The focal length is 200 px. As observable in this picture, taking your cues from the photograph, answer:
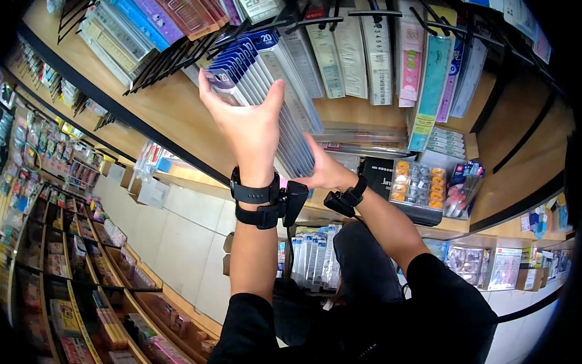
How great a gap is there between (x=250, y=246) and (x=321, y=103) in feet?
1.705

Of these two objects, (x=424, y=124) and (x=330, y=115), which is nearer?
(x=424, y=124)

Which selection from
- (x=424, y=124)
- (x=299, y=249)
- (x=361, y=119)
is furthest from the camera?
(x=299, y=249)

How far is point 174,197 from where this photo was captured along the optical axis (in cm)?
149.8

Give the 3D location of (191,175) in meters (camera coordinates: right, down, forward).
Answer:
(-0.495, -0.032, 0.905)

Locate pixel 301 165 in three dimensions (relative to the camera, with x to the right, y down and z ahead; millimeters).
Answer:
(19, -29, 343)

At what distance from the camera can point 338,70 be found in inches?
13.78

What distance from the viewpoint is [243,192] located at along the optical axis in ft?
0.778

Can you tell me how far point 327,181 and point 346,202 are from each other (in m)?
0.085

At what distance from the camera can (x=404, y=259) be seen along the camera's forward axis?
0.317 m

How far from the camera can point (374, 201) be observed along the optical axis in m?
0.347

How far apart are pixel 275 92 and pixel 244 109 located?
0.041m

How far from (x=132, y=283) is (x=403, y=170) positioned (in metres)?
1.900

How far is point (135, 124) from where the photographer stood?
38.8 cm

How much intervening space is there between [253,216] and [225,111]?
0.135 meters

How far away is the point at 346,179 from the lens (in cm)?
35.0

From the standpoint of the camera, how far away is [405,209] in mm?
502

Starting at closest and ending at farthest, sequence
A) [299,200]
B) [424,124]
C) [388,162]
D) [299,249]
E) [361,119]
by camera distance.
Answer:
[299,200] → [424,124] → [388,162] → [361,119] → [299,249]

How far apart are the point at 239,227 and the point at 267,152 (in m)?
0.121

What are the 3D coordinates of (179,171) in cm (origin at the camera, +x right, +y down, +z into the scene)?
(-59.5, -5.6, 95.1)

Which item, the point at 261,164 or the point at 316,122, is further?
the point at 316,122

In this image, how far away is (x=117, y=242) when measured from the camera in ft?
4.953

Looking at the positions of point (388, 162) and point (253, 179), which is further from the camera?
point (388, 162)
